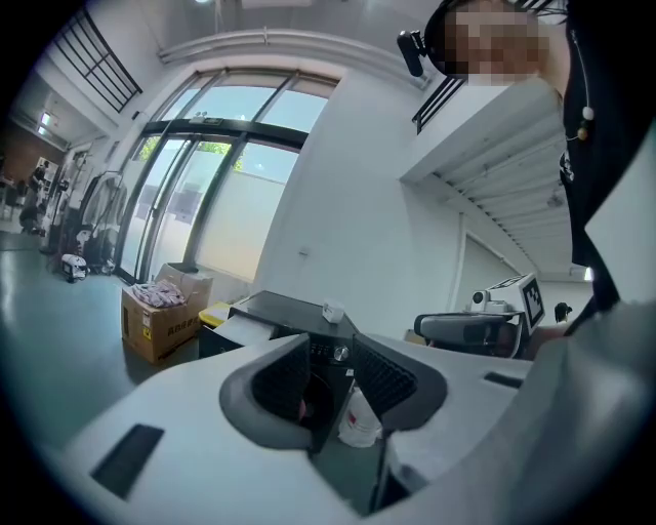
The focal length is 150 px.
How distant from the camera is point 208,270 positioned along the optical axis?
1566 millimetres

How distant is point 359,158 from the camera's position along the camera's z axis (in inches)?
61.51

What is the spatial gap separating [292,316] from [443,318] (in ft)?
2.209

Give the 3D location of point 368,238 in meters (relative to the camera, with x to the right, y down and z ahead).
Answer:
(0.391, -0.224, 1.535)

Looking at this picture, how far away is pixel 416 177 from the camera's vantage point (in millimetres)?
1531

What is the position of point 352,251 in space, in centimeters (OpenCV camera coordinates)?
(21.6, -8.5, 150.2)

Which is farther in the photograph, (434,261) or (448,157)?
(434,261)

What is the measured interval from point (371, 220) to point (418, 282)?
2.919ft

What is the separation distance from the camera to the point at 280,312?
2.328 ft

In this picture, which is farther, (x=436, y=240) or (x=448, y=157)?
(x=436, y=240)

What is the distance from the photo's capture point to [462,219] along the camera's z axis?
5.882 ft

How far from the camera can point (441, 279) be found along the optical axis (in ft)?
5.550

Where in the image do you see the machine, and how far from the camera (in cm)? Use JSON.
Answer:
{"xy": [297, 313], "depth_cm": 77.9}

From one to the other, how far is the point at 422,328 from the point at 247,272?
5.965 feet

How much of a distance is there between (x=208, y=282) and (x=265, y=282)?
615 millimetres

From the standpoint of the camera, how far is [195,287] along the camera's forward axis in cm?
110.1

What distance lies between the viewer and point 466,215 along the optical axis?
1.814m

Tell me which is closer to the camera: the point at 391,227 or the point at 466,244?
the point at 391,227
